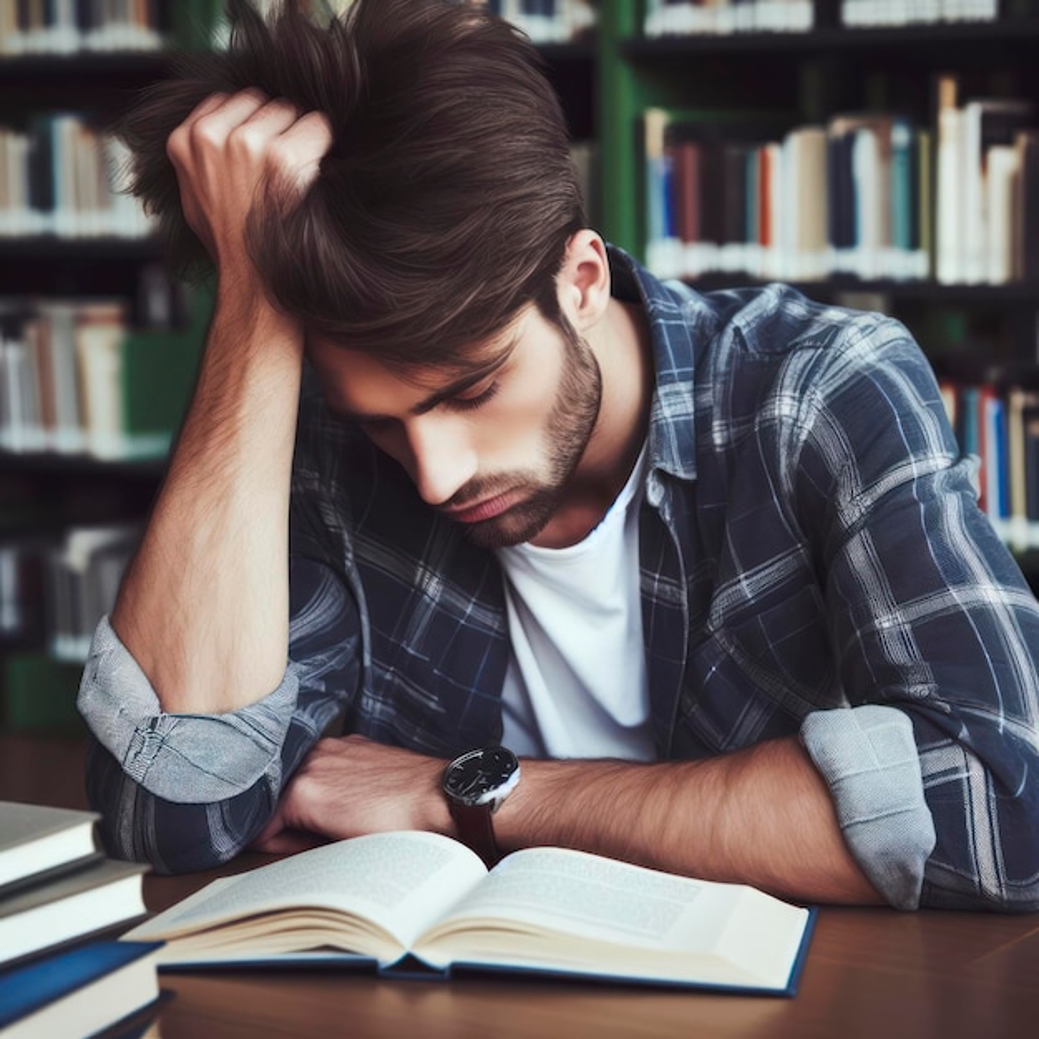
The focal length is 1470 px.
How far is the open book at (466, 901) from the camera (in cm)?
84.0
